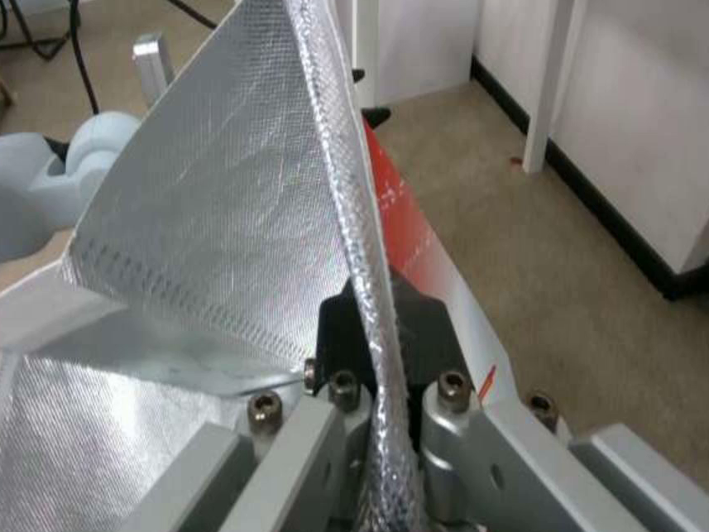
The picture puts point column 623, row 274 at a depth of 97.8 cm.
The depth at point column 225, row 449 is 7.7 cm.
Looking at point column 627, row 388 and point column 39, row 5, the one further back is point column 39, row 5.
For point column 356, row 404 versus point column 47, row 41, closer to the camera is point column 356, row 404.
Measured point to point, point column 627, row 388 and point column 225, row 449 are 95.1 cm apart.
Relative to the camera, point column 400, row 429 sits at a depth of 9.5 cm.
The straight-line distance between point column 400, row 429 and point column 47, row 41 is 248.5 cm.
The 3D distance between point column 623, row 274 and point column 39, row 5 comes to 281.9 cm.
